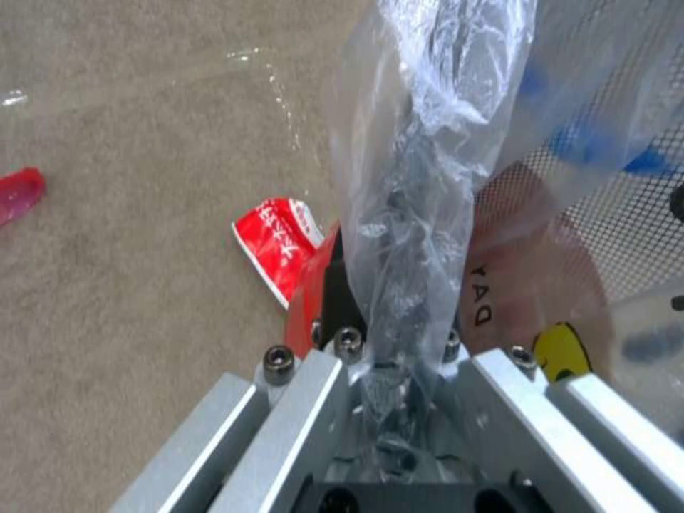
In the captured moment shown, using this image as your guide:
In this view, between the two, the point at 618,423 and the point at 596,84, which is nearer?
the point at 618,423

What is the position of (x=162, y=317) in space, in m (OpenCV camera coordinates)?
(-0.238, 0.060, 0.462)

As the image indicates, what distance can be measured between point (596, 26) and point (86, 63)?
0.64 metres

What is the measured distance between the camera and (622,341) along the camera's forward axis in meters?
0.19

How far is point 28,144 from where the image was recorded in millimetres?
473

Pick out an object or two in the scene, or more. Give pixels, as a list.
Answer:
- bunched liner (410,236)

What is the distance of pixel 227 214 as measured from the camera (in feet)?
1.70

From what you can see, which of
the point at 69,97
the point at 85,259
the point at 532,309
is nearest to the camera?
the point at 532,309

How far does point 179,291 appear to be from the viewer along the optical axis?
0.47m

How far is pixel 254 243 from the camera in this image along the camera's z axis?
495mm

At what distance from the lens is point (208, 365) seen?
461mm

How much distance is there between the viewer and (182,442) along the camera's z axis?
7.1 centimetres

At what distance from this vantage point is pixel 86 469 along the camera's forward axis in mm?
400

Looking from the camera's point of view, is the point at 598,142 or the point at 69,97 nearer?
the point at 598,142

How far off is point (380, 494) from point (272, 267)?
443 mm

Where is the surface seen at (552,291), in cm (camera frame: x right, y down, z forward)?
(13.1, 1.6, 21.6)

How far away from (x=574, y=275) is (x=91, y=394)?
19.89 inches

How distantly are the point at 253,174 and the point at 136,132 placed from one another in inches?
6.91
